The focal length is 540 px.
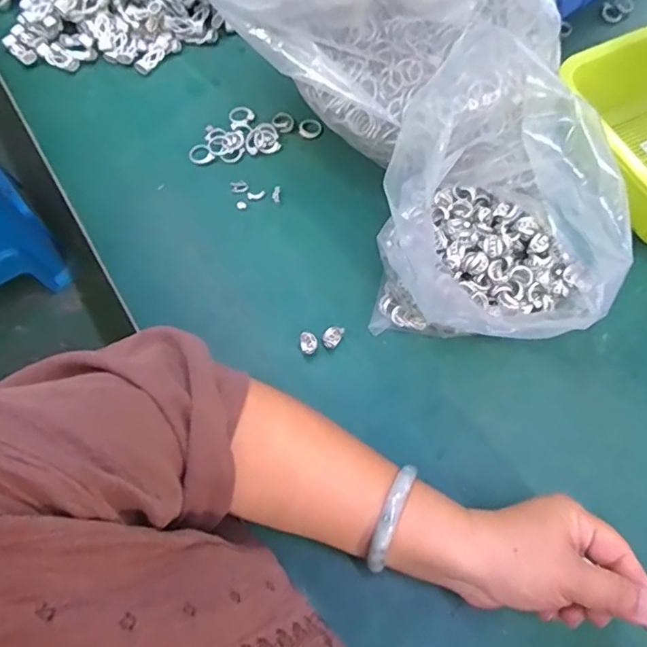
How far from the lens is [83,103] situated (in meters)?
0.542

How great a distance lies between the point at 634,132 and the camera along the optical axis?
51.8cm

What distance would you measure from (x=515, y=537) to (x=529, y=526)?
0.012 m

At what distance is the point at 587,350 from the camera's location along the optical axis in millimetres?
435

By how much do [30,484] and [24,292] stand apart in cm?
119.6

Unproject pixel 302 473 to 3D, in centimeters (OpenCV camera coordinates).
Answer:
(-1.3, 9.1, 32.7)

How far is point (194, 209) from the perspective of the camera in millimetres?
492

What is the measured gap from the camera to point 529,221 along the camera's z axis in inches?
15.97

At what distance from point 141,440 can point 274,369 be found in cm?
17.0

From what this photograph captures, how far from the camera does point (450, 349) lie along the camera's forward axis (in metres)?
0.434

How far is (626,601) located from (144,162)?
504 millimetres

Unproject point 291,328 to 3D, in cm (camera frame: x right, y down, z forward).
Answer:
(-2.7, 0.4, 44.5)

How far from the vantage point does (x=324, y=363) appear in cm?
43.1

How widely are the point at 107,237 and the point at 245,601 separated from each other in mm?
328

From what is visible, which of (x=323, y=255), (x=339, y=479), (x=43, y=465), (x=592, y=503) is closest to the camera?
(x=43, y=465)

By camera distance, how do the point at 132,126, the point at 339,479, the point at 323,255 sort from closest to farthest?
the point at 339,479 → the point at 323,255 → the point at 132,126

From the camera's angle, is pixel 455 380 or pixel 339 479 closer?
pixel 339 479

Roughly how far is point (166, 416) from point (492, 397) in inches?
9.84

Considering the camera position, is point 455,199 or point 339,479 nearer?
point 339,479

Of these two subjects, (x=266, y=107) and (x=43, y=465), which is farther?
(x=266, y=107)

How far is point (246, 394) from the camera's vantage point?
13.30 inches

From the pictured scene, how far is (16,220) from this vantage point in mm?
1111

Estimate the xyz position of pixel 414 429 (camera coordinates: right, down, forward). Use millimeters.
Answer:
(69, 80, 406)
